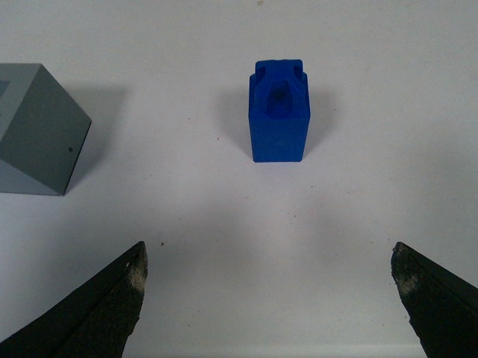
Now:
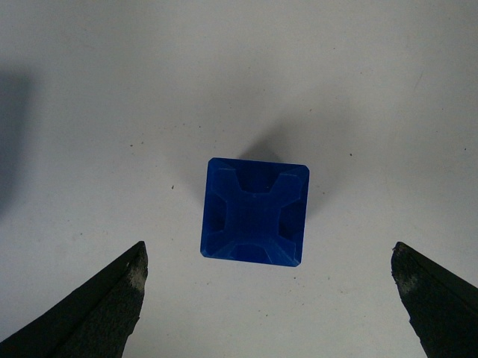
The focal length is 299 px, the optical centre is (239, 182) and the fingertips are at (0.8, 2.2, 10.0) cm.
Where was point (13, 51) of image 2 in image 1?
[116, 79]
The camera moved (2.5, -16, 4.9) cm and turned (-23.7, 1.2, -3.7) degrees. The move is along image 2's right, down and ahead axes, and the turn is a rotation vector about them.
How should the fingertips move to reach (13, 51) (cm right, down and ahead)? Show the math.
Match in image 1: (116, 79)
Lens distortion: small
Corrected for the turn = (116, 79) rotated by (23.7, -1.2, 3.7) degrees = (85, -108)
Parallax in y = -108 - 51 = -159 px
Pixels from centre = -108 - 182 = -290 px
Depth = (focal length · move down - pixels from centre · move ahead) / parallax = (299 · (-16) - (-290) · 4.9) / (-159) = (-4784 - (-1421)) / (-159) = -3363 / (-159) = 21.2 cm
Right of the camera ≈ -16.2 cm
Down from the camera ≈ -9.4 cm
Offset = (right, down, depth) - fingertips = (-16.2, -9.4, 21.2) - (0.8, 2.2, 10.0) = (-17.0, -11.6, 11.2) cm
Would closing now pinch that exact spot? no
